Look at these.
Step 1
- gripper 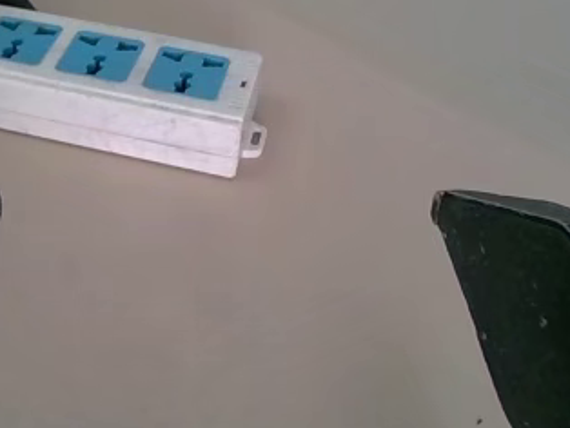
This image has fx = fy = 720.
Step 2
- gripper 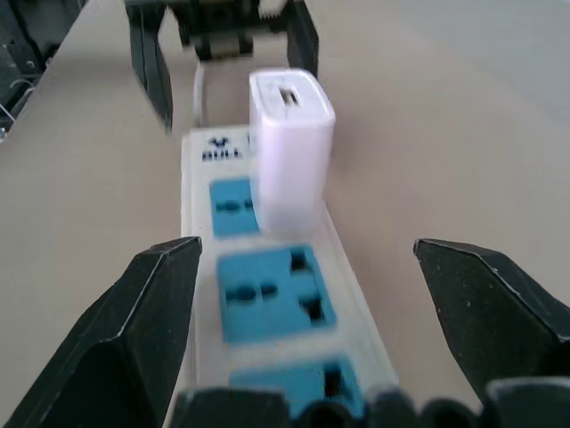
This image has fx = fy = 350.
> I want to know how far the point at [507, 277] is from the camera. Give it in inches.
2.7 in
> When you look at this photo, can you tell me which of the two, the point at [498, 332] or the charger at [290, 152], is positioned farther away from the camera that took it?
the charger at [290, 152]
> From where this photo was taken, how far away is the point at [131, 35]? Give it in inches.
7.3 in
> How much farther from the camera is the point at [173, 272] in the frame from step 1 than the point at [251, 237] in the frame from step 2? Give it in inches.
5.9 in
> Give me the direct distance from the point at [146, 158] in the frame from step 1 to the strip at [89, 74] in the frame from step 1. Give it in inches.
1.8 in
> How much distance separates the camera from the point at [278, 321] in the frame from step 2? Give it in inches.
4.5 in
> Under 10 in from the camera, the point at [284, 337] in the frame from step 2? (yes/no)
yes
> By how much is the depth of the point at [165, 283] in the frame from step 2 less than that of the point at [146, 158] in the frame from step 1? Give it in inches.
9.7 in
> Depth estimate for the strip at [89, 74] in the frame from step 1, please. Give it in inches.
11.9 in
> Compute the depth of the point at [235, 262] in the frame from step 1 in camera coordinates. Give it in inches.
11.7 in
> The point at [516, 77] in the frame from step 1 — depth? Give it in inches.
16.2 in
